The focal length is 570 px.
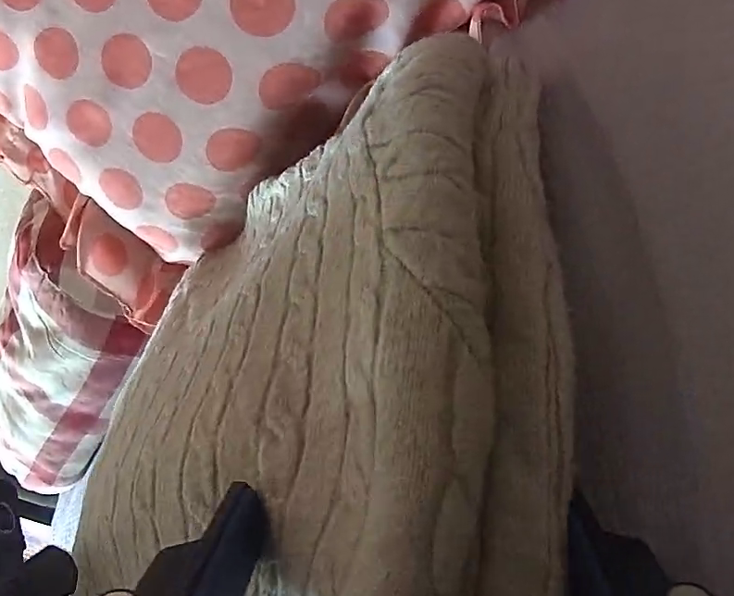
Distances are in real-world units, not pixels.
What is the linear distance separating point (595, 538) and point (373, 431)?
1.73 inches

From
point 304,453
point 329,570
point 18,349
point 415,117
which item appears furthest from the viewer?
point 18,349

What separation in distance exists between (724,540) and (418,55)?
14.6 centimetres

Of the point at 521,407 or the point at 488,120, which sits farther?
the point at 488,120

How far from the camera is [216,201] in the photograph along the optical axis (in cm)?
29.1

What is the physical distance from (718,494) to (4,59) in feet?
1.108

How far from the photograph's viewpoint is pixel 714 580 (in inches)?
3.14

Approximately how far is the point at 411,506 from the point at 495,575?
0.068 ft

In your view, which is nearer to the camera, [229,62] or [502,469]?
[502,469]

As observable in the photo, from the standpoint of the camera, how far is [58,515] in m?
0.628

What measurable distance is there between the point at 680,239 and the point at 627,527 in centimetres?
6.6

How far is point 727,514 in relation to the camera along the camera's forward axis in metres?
0.084

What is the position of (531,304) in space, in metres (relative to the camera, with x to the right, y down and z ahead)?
(0.034, 0.001, 0.115)

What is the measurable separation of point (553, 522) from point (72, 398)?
438 mm

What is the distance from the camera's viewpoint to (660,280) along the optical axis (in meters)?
0.118

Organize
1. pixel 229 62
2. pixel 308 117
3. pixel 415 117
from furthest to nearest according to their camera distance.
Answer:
pixel 308 117 > pixel 229 62 > pixel 415 117

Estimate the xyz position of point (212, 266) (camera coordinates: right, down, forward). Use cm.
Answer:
(-8.4, -1.8, 30.1)

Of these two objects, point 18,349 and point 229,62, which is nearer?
point 229,62

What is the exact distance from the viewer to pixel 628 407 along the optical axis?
11.2 centimetres

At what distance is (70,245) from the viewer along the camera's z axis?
0.345m

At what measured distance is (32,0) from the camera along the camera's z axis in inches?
8.20

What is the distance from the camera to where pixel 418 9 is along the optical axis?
0.710 ft

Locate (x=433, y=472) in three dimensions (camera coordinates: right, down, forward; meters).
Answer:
(0.011, 0.029, 0.091)
